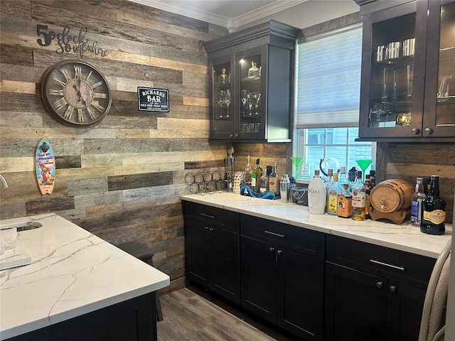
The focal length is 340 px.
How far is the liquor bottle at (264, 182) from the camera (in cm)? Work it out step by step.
Endpoints: (264, 169), (263, 192)
Physical size ≈ 21.9 cm
Size in the image = √((264 - 263)² + (192 - 169)²) = 23 px
Distance from the camera = focal length × physical size / size in the image = 340 × 21.9 / 23 = 323.7 cm
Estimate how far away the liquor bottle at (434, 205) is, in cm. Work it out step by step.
Endpoints: (435, 175), (432, 235)
Physical size ≈ 33.6 cm
Size in the image = √((435 - 432)² + (235 - 175)²) = 60 px
Distance from the camera = focal length × physical size / size in the image = 340 × 33.6 / 60 = 190.4 cm
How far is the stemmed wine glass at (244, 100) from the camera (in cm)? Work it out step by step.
Endpoints: (244, 89), (243, 115)
Physical size ≈ 24.0 cm
Size in the image = √((244 - 243)² + (115 - 89)²) = 26 px
Distance from the camera = focal length × physical size / size in the image = 340 × 24.0 / 26 = 313.8 cm
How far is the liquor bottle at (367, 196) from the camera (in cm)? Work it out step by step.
Endpoints: (367, 174), (367, 219)
Physical size ≈ 29.6 cm
Size in the image = 219 - 174 = 45 px
Distance from the camera = focal length × physical size / size in the image = 340 × 29.6 / 45 = 223.6 cm
